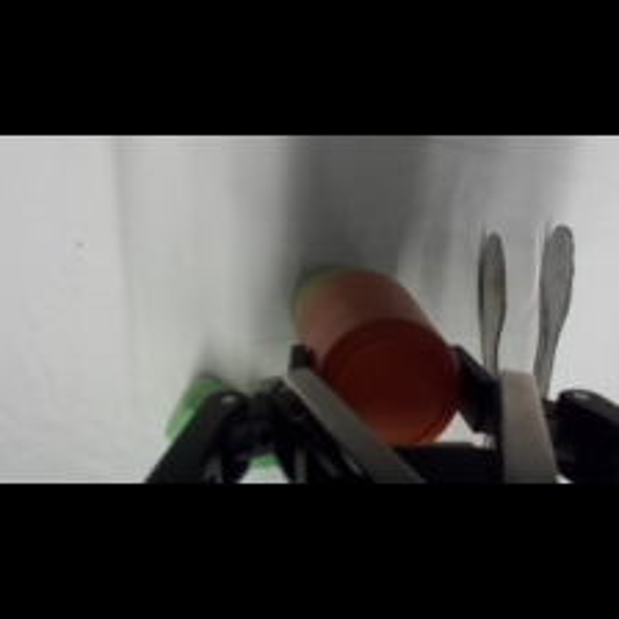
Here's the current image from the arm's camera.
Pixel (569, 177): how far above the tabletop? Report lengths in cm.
0.0 cm.
